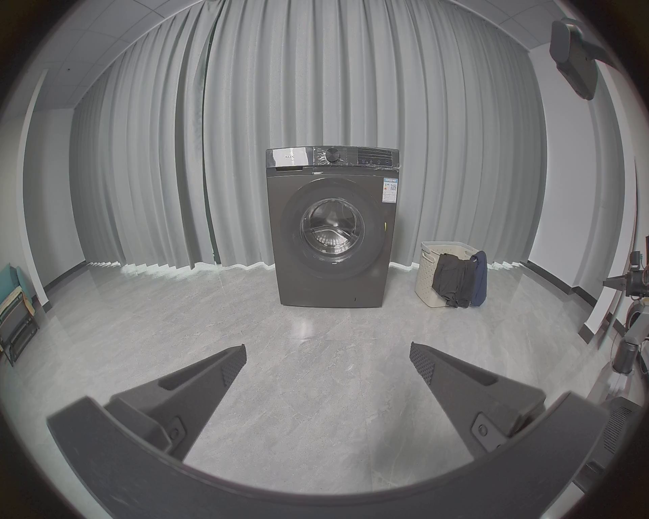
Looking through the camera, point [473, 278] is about 840 mm away.
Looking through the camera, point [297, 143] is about 1133 mm away.
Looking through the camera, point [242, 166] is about 1176 mm away.
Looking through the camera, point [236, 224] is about 1313 mm away.
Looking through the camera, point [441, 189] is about 1176 mm away.
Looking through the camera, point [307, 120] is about 1025 mm away.
